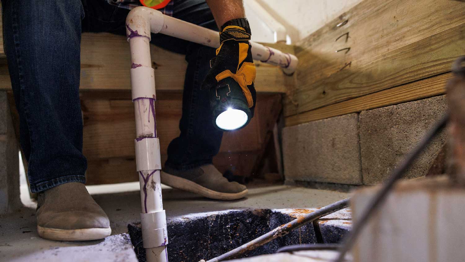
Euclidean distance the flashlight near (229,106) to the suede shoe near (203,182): 39 centimetres
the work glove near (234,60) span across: 10 centimetres
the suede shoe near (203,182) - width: 10 centimetres
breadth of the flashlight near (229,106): 9 centimetres
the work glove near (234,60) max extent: 24 centimetres
